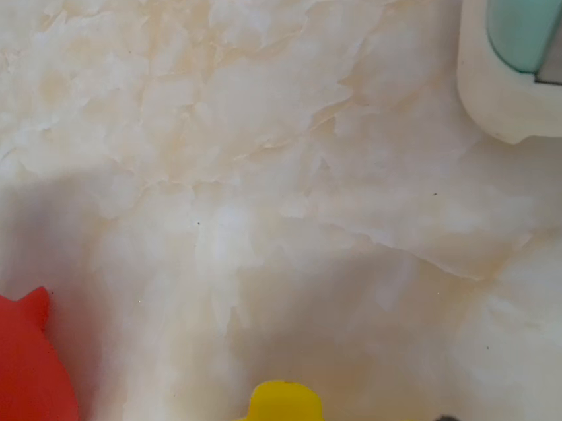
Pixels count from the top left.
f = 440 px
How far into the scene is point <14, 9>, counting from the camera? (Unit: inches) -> It's 12.3 inches away.
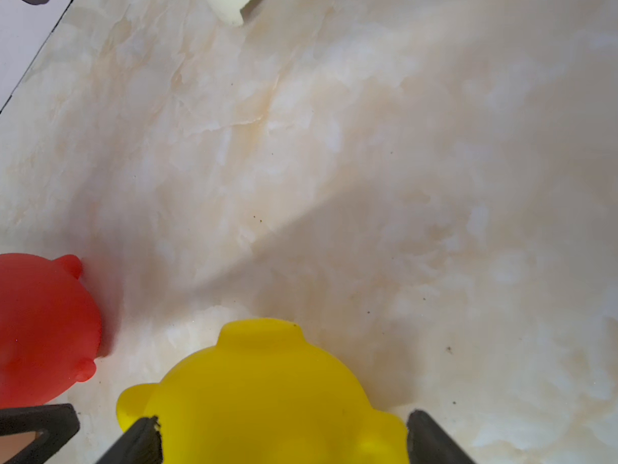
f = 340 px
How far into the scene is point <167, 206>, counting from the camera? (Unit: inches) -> It's 10.3 inches away.
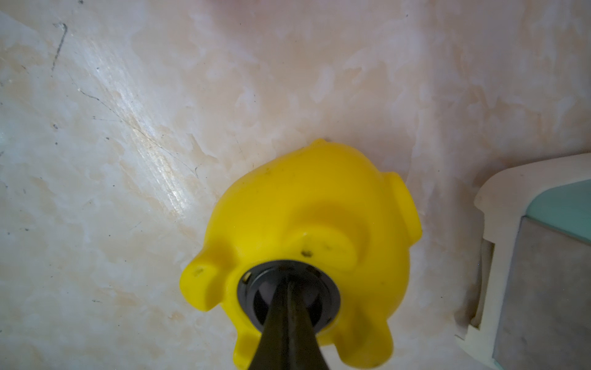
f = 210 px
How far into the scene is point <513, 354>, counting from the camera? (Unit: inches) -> It's 6.8 inches away.
